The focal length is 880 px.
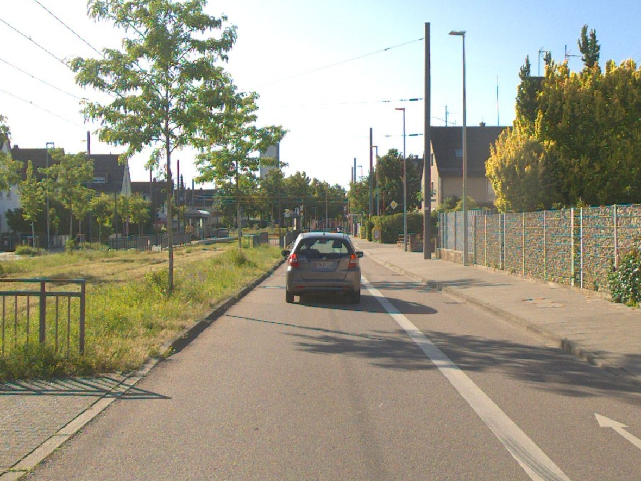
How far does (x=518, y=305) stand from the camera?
17.6m

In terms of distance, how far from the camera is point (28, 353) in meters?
9.63

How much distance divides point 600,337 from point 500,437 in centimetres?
613

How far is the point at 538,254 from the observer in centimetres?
2426

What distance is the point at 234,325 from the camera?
584 inches

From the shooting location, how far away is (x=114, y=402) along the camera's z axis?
326 inches

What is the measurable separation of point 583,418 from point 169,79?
11566 mm

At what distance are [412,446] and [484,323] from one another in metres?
9.06

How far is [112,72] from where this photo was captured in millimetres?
17061

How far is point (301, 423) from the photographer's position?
744 cm

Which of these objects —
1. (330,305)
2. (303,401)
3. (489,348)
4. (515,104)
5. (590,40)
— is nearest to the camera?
(303,401)

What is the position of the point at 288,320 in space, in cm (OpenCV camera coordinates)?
(-56, 136, 1560)

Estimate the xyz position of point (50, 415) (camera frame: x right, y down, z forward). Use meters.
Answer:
(-2.32, 1.43, 7.66)

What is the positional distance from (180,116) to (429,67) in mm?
27656

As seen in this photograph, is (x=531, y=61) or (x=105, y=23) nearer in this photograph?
(x=105, y=23)

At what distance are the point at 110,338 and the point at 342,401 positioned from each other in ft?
15.9

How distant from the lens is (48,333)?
457 inches

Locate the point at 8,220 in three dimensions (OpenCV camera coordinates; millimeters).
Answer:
(-28163, -1688, 80604)

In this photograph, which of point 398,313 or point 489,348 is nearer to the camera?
point 489,348

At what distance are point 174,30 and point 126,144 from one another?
10.1 feet

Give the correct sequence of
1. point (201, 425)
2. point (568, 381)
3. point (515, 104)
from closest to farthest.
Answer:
point (201, 425) < point (568, 381) < point (515, 104)

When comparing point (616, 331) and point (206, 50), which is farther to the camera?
point (206, 50)

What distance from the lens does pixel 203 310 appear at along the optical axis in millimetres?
15606
